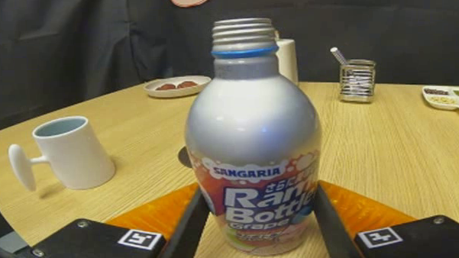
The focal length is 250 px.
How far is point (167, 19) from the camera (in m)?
0.962
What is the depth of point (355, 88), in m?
0.489
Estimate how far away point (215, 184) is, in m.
0.107
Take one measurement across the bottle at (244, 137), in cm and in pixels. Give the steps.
True span: about 5.9 cm
Endpoints: (185, 137), (320, 137)
Span in pixels = 320 - 185 = 135 px
